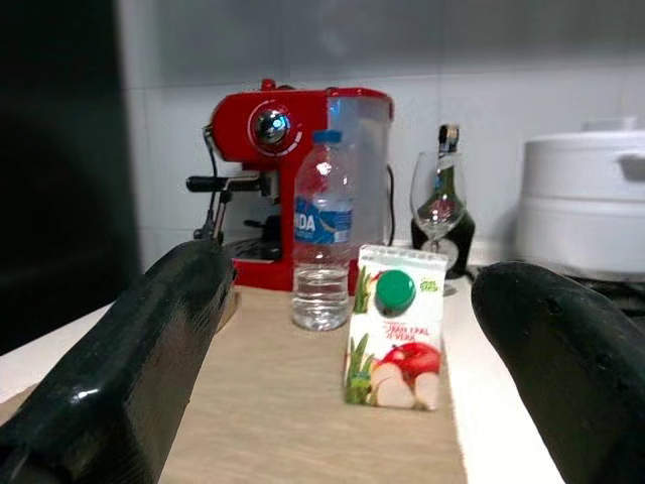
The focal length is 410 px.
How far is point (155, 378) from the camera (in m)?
0.064
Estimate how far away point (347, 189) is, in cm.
43.4
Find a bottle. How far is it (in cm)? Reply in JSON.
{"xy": [324, 204], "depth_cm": 41.4}
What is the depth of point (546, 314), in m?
0.074
